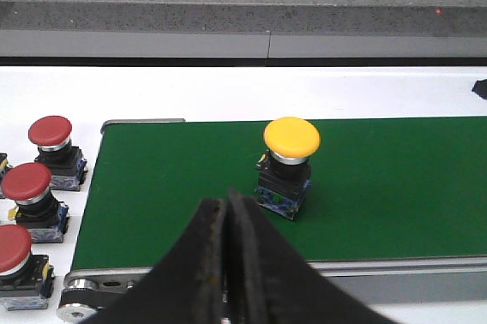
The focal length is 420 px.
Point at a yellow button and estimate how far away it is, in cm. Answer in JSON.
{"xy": [291, 136], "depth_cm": 29.0}
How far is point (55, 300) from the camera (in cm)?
35.1
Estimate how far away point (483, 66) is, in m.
0.605
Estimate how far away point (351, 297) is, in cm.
6.5
